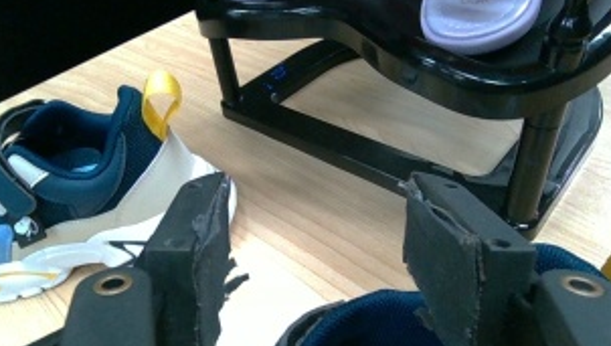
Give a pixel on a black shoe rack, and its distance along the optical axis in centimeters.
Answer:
(466,79), 20.2 centimeters

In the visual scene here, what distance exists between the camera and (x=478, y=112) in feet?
0.67

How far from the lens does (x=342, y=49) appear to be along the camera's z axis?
441 millimetres

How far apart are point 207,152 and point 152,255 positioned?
0.30 meters

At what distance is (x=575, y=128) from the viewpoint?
1.004 ft

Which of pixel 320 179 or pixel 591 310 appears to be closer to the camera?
pixel 591 310

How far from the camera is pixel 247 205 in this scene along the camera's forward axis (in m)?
0.31

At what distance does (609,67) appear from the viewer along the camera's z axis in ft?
0.63

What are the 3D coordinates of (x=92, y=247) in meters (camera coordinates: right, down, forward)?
(-0.127, 0.044, 0.253)

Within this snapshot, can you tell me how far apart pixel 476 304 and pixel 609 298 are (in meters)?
0.02

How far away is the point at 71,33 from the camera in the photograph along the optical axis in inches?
25.53

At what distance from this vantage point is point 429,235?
89mm

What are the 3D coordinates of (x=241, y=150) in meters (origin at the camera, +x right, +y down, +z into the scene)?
(-0.052, -0.018, 0.354)

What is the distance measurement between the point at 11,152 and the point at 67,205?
40mm

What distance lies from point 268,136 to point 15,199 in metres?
0.19

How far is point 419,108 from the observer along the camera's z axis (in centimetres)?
36.8

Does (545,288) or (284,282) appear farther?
(284,282)

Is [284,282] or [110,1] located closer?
[284,282]
